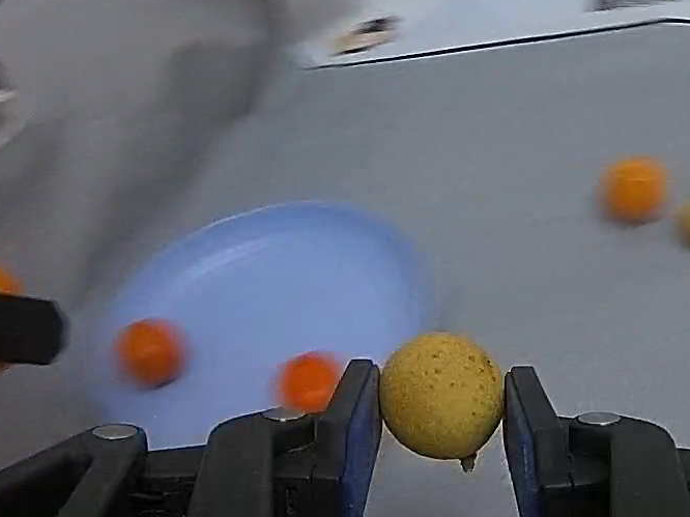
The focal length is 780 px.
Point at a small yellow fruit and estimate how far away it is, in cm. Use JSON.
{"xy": [439, 405], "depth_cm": 13.0}
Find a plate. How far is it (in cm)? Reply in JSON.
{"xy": [285, 261], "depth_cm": 46.9}
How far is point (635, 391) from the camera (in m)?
0.358
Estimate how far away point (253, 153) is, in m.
0.587
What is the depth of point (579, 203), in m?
0.474
